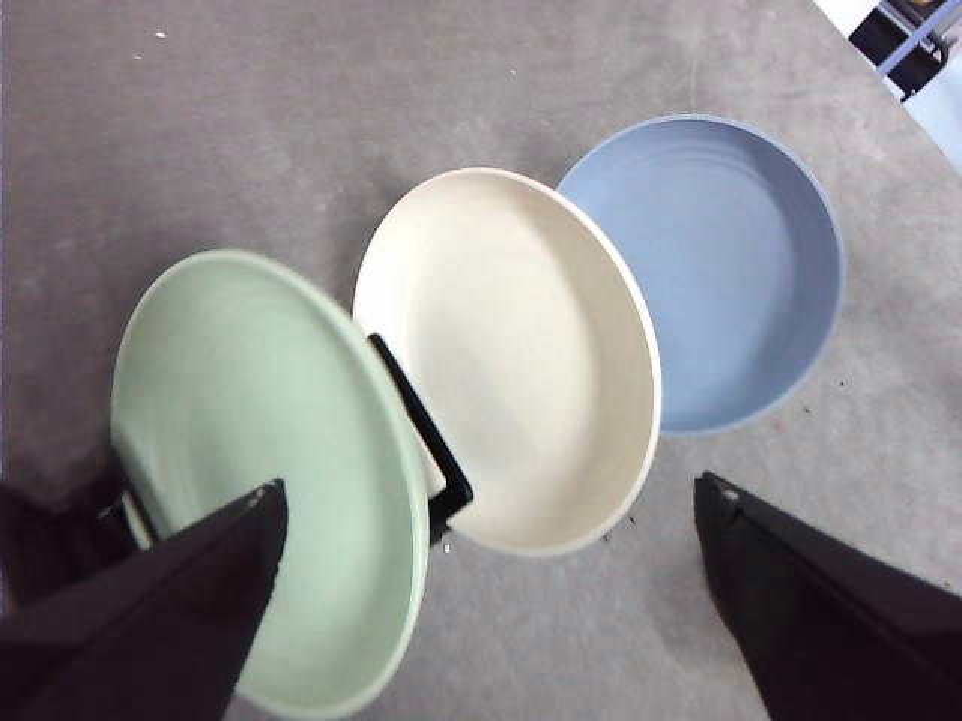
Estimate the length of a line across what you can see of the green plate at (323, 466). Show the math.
Physical size ≈ 19.5 cm
Edge pixels: (179, 265), (387, 682)
Size in pixels = √((387 − 179)² + (682 − 265)²) = 466 px
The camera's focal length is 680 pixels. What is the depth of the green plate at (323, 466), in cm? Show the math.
Depth = focal length × physical size ÷ size in pixels = 680 × 19.5 ÷ 466 = 28.5 cm
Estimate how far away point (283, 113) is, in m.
0.52
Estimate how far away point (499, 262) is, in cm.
35.7
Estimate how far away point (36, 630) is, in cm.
7.8
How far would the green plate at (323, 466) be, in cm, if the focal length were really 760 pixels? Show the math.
Depth = focal length × physical size ÷ size in pixels = 760 × 19.5 ÷ 466 = 31.8 cm
